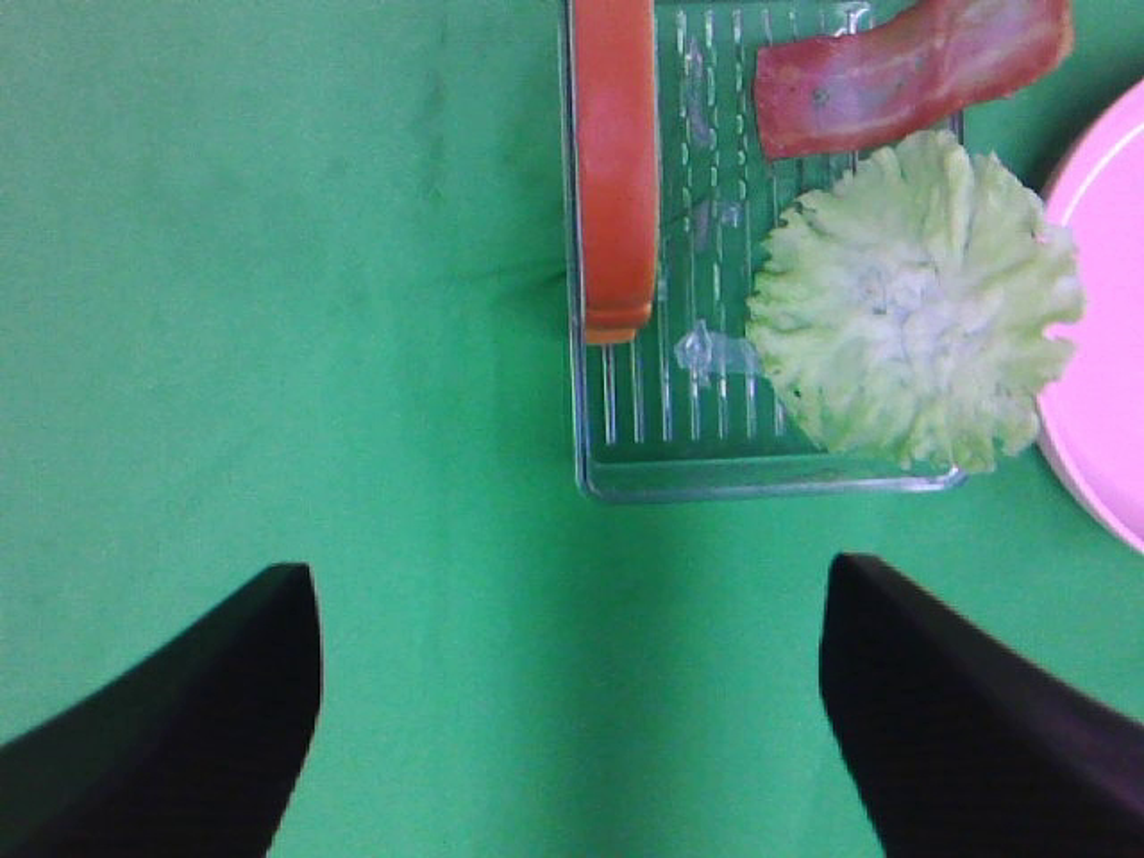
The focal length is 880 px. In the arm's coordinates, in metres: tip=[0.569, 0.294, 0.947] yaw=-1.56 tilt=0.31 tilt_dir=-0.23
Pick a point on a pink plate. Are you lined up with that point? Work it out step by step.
Pink plate: at (1094, 410)
Spot straight below the gripper: (514, 435)
Error right in the picture: about 0.219 m
Error up in the picture: about 0.014 m
Picture right, in the arm's axes = (cos(yaw), sin(yaw)) = (cos(-1.56), sin(-1.56)) = (0.011, -1.000)
Picture up, in the arm's axes = (-sin(yaw), cos(yaw)) = (1.000, 0.011)
Move = error right * picture right + error up * picture up = 0.219 * (0.011, -1.000) + 0.014 * (1.000, 0.011) = (0.016, -0.219) m
Goal = tip + move = (0.569, 0.294) + (0.016, -0.219) = (0.585, 0.075) m
Distance to move = sqrt(0.016^2 + (-0.219)^2) = 0.220 m
Lined up (within 0.02 m)? 0.220 >= 0.02, so no
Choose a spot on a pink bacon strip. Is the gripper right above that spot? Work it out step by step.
Pink bacon strip: at (832, 93)
Spot straight below the gripper: (514, 435)
Error right in the picture: about 0.118 m
Error up in the picture: about 0.132 m
Picture right, in the arm's axes = (cos(yaw), sin(yaw)) = (cos(-1.56), sin(-1.56)) = (0.011, -1.000)
Picture up, in the arm's axes = (-sin(yaw), cos(yaw)) = (1.000, 0.011)
Move = error right * picture right + error up * picture up = 0.118 * (0.011, -1.000) + 0.132 * (1.000, 0.011) = (0.133, -0.117) m
Goal = tip + move = (0.569, 0.294) + (0.133, -0.117) = (0.702, 0.177) m
Distance to move = sqrt(0.133^2 + (-0.117)^2) = 0.177 m
Lined up (within 0.02 m)? 0.177 >= 0.02, so no
